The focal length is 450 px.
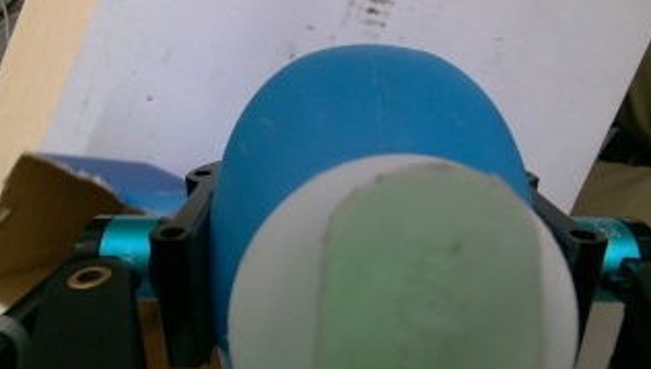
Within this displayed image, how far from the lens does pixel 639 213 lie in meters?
0.515

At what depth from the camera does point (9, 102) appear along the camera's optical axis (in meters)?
0.474

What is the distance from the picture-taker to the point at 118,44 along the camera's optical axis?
44.3 cm

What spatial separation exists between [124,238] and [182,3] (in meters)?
0.411

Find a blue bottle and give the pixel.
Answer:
(365, 130)

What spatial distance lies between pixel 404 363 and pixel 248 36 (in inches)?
16.50

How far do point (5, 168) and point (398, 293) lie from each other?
1.829 feet

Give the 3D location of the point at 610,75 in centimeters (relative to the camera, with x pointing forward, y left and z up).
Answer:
(40.3, -25.6, 9.8)

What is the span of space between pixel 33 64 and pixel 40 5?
2.50 inches

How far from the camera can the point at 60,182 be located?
33.6 centimetres

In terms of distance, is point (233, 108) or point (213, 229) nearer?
point (213, 229)

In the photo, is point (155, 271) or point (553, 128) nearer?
point (155, 271)

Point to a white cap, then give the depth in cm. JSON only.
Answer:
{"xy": [400, 297], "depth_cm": 5.7}

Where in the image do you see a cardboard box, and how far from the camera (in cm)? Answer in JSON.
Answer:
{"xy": [33, 236], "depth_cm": 33.1}

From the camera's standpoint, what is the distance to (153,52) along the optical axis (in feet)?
1.445

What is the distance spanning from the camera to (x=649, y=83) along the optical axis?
533mm

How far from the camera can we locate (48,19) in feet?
1.520

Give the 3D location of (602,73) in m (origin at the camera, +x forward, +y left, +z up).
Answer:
(0.403, -0.249, 0.100)

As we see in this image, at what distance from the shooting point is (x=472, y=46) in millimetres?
412

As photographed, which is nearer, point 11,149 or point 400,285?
point 400,285
